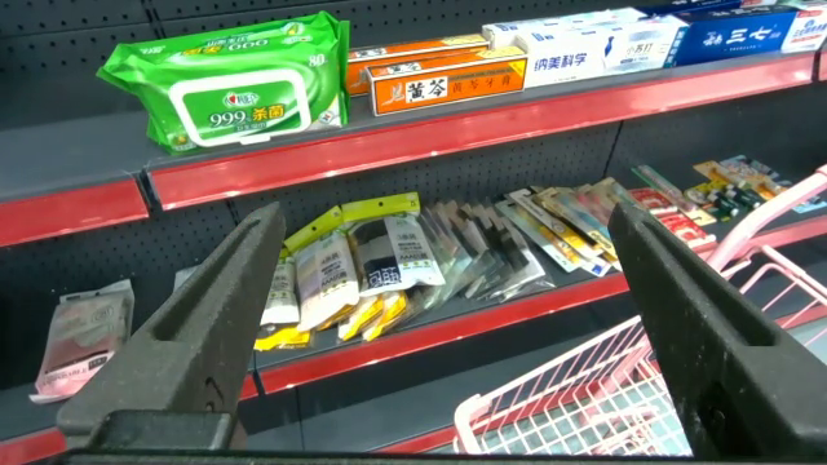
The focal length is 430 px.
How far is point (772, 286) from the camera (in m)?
1.170
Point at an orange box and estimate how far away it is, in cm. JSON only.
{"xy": [415, 84], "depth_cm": 46.0}
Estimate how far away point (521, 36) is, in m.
0.499
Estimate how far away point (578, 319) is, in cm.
114.3
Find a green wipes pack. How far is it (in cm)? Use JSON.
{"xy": [242, 84], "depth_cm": 37.5}
